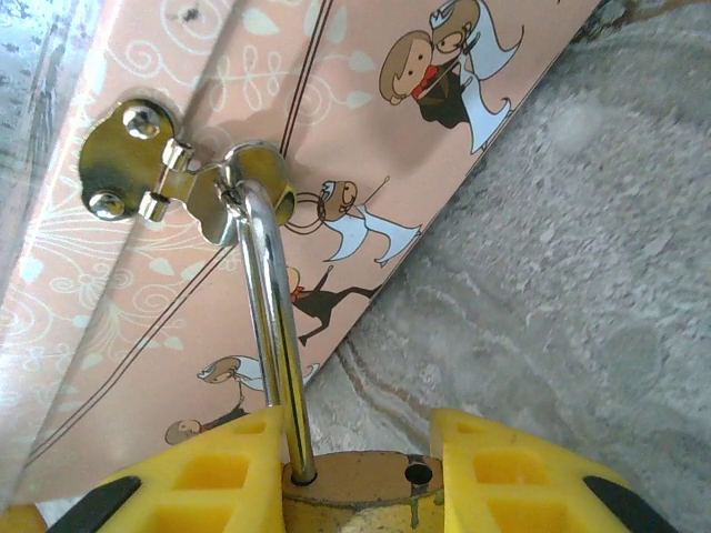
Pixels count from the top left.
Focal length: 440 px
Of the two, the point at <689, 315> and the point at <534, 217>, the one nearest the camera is the point at <689, 315>.
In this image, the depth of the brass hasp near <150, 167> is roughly 74 mm.
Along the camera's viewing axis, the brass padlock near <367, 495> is 72 mm out.
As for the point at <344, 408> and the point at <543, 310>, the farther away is the point at <344, 408>.
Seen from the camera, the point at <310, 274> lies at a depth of 110 mm.
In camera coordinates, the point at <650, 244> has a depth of 90 mm.
